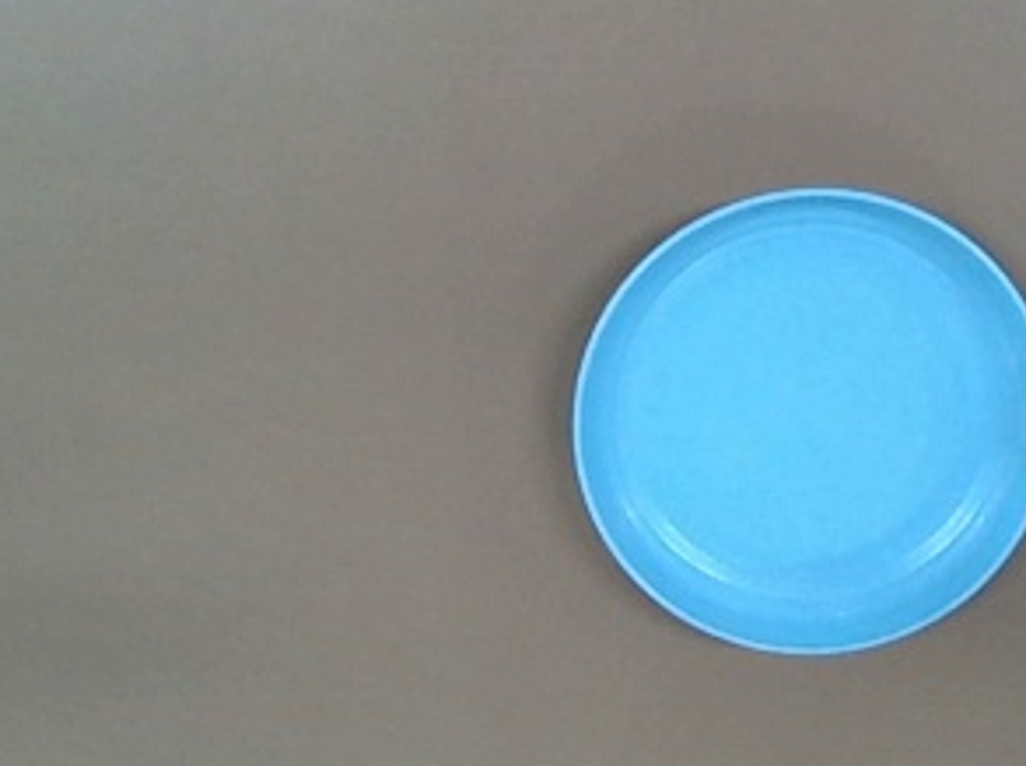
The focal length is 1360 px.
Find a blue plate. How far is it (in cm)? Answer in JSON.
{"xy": [814, 389], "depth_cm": 57.8}
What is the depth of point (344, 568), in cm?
60.2
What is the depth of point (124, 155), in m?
0.566
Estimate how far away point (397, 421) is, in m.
0.588
